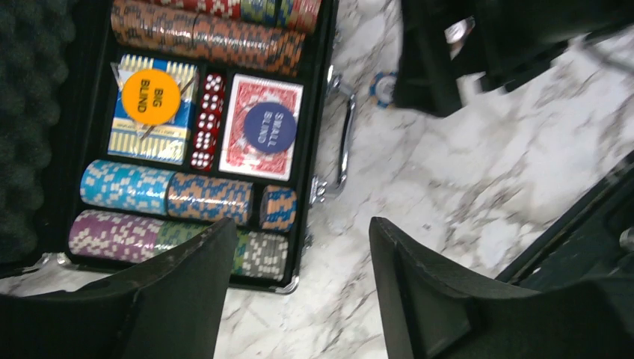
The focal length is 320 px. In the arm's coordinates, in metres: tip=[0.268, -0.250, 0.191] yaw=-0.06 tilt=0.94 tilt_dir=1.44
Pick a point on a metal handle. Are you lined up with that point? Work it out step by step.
Metal handle: pixel (324, 190)
Spot straight below the gripper: (295, 214)
Error right in the image: about 0.032 m
Error up in the image: about 0.023 m
Image right, in the arm's axes = (cos(yaw), sin(yaw)) = (cos(-0.06), sin(-0.06)) = (0.998, -0.060)
Image up, in the arm's axes = (-sin(yaw), cos(yaw)) = (0.060, 0.998)
Move = error right * image right + error up * image up = 0.032 * (0.998, -0.060) + 0.023 * (0.060, 0.998) = (0.033, 0.021) m
Goal = tip + move = (0.268, -0.250) + (0.033, 0.021) = (0.301, -0.229) m
Length of the move = sqrt(0.033^2 + 0.021^2) = 0.039 m
Lined up (within 0.02 m)? 0.039 >= 0.02, so no
